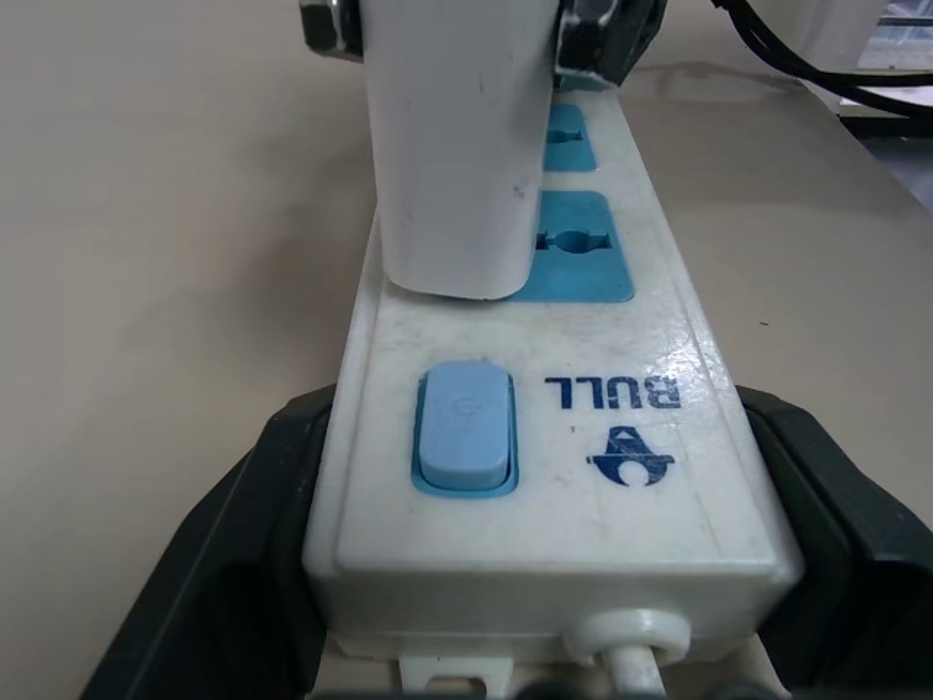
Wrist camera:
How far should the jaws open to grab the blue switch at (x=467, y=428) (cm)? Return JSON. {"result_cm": 1.3}
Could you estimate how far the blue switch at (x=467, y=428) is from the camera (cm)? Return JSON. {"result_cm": 7.1}
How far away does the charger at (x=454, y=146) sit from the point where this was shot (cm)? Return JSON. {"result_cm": 7.0}
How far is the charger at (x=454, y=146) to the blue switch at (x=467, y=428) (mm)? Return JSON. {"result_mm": 34}
